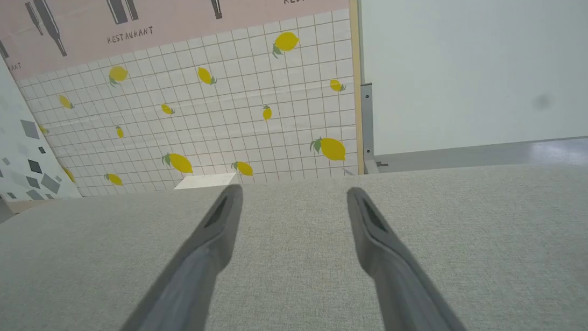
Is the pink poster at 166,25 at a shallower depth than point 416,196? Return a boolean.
False

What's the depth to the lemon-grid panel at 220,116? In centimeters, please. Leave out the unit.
92.3

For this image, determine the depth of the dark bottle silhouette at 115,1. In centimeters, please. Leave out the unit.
79.3

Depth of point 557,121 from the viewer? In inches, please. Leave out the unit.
37.0

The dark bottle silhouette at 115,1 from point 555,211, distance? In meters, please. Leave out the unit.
1.127

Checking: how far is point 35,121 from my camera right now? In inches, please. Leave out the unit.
40.8

